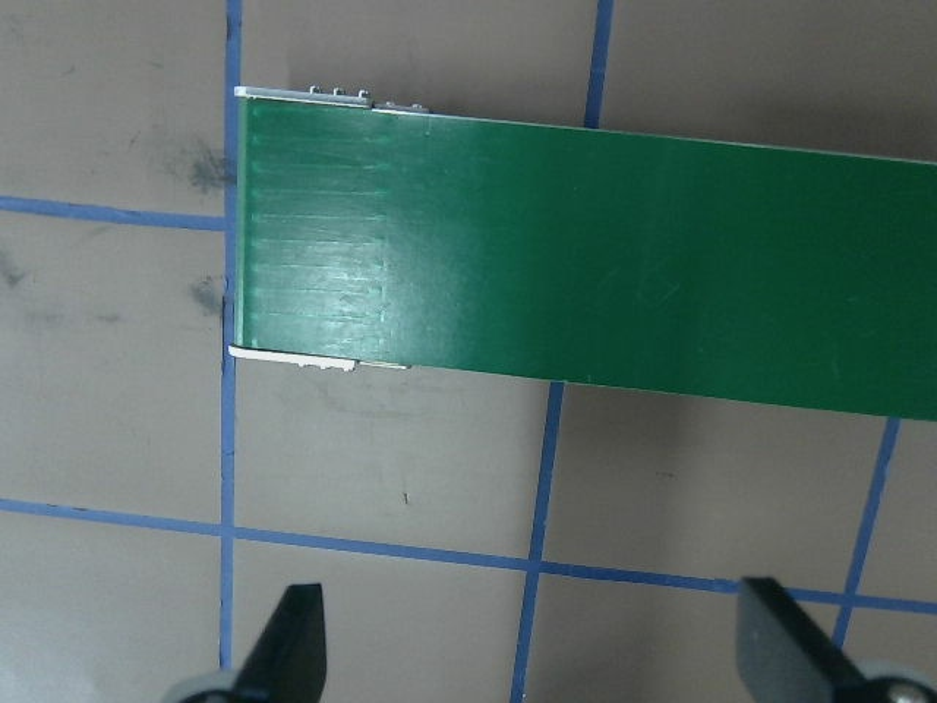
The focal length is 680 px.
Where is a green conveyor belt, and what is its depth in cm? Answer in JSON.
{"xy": [740, 271], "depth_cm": 39.7}
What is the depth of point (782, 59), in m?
0.436
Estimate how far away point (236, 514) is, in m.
0.526
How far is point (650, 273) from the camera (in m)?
0.399
